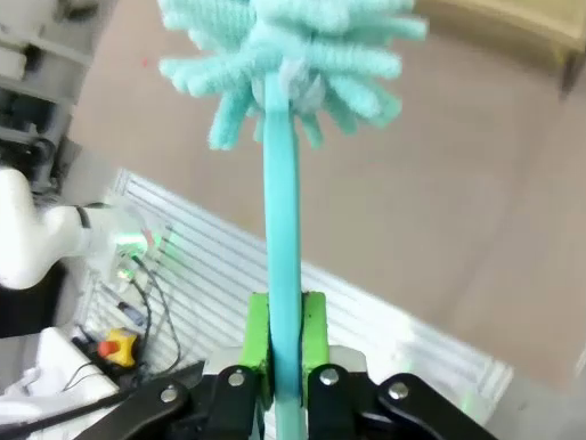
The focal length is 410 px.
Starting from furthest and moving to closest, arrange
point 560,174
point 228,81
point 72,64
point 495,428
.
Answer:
1. point 72,64
2. point 495,428
3. point 560,174
4. point 228,81

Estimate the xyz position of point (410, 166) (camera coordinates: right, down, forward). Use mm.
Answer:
(180, -80, 606)

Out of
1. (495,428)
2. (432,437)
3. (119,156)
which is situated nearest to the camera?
(432,437)

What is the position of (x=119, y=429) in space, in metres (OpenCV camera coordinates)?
(-0.040, 0.049, 0.082)

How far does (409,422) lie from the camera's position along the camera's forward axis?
8.4cm

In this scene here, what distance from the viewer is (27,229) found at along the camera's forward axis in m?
0.679

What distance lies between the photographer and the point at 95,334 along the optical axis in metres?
1.050

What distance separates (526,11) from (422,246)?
362 millimetres

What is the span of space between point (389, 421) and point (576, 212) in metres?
0.570

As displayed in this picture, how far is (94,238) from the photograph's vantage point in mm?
854

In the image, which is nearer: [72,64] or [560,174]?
[560,174]

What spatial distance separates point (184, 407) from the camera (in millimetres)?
91

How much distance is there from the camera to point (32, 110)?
2.069 metres

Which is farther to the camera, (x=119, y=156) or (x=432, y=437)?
(x=119, y=156)

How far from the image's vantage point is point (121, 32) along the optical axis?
881mm

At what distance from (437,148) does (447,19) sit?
219mm

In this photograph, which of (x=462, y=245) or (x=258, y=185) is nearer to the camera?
(x=462, y=245)

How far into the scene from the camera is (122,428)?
8.2 cm

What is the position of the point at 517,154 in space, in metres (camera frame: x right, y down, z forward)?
(0.330, -0.096, 0.540)

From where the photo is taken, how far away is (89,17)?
232.7cm

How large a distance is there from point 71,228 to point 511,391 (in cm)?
148.8

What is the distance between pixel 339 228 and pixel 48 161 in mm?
2177

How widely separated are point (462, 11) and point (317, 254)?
0.467 m
